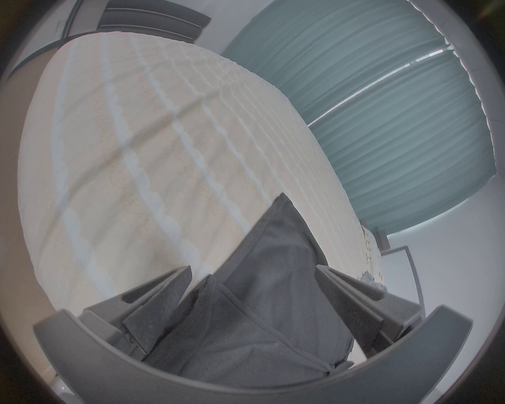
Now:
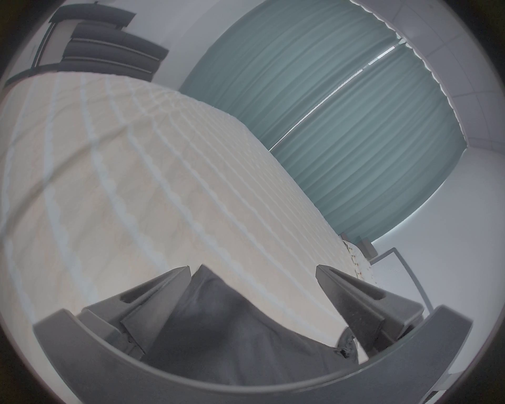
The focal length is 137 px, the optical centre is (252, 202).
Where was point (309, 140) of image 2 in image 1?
[348, 122]
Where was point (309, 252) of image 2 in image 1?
[336, 218]
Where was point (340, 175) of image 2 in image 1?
[373, 163]
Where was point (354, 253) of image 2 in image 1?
[369, 240]
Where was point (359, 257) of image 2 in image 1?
[373, 244]
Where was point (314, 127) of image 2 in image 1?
[355, 110]
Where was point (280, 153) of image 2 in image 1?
[318, 131]
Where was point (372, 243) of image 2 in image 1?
[388, 236]
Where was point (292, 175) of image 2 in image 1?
[326, 153]
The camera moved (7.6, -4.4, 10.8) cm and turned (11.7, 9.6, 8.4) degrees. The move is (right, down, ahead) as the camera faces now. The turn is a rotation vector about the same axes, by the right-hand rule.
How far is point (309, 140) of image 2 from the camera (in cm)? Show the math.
In image 1: (348, 122)
Lens distortion: too large to triangulate
Estimated depth ≈ 128.9 cm
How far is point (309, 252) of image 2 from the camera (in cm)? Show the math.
In image 1: (336, 218)
Lens distortion: too large to triangulate
Estimated depth ≈ 44.5 cm
